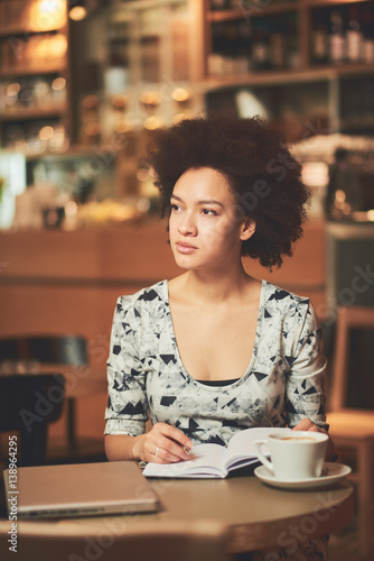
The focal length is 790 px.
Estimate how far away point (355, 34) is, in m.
4.906
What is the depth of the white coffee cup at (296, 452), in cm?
111.1
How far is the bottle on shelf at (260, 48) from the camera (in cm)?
529.3
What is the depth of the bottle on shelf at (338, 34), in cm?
496.3
